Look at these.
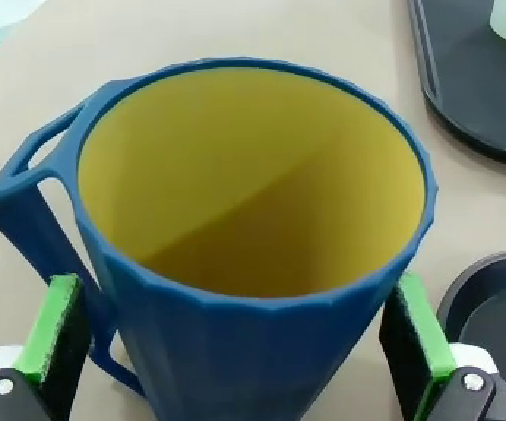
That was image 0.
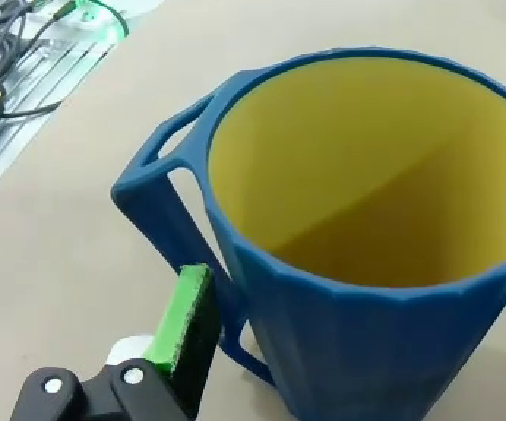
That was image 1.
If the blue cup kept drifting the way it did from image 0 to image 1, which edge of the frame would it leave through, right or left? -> right
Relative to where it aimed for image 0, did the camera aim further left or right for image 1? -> left
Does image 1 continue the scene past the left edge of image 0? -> yes
